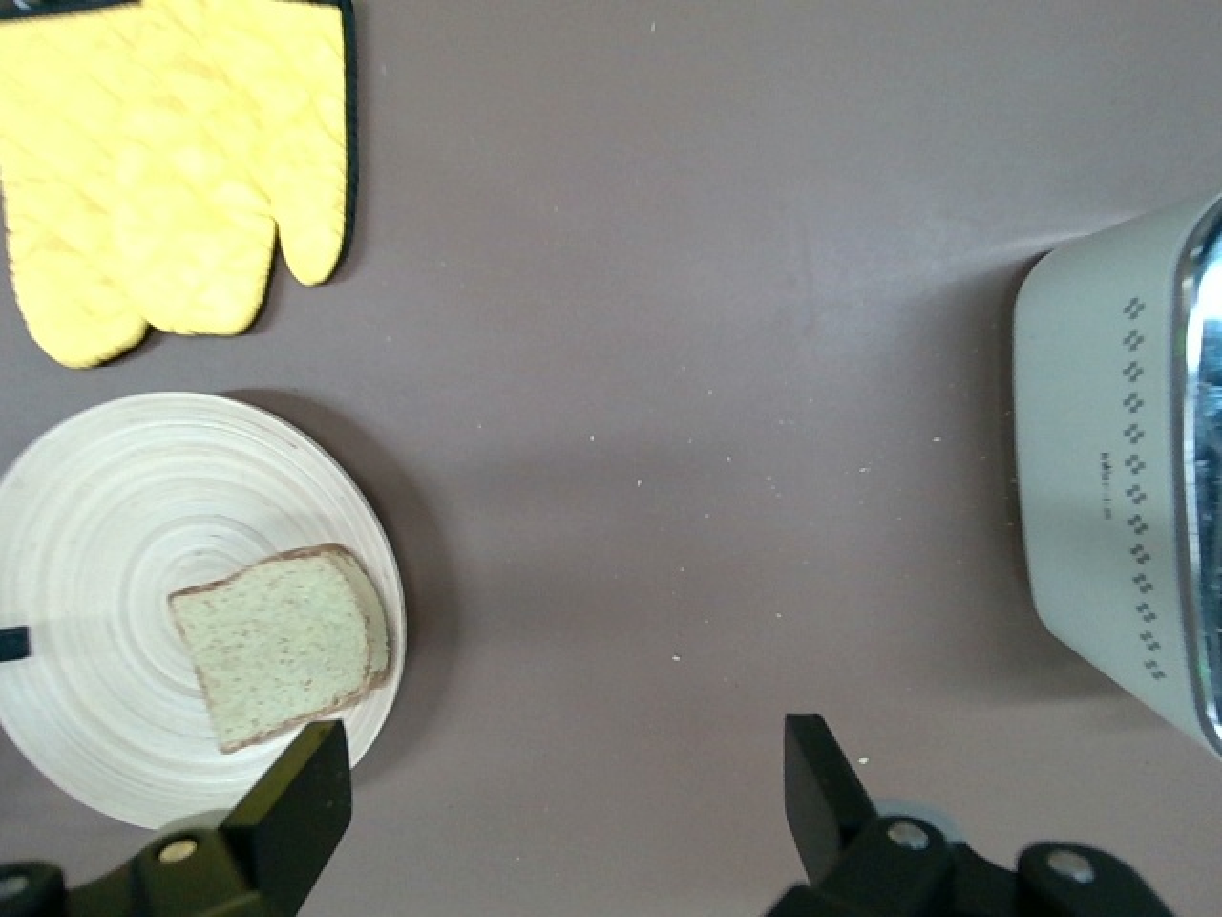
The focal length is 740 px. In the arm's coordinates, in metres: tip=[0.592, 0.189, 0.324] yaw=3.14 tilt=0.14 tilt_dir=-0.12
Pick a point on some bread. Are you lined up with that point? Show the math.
Bread: at (287, 640)
Spot straight below the gripper: (666, 502)
Offset right in the picture ≈ -0.254 m
Offset up in the picture ≈ -0.091 m
Picture right, in the arm's axes = (cos(yaw), sin(yaw)) = (cos(3.14), sin(3.14)) = (-1.000, 0.002)
Picture up, in the arm's axes = (-sin(yaw), cos(yaw)) = (-0.002, -1.000)
Move = offset right × picture right + offset up × picture up = -0.254 × (-1.000, 0.002) + (-0.091) × (-0.002, -1.000) = (0.254, 0.090) m
New position = tip + move = (0.592, 0.189) + (0.254, 0.090) = (0.846, 0.279) m
Distance to move = √(0.254² + 0.090²) = 0.269 m
Lined up (within 0.02 m)? 0.269 ≥ 0.02, so no
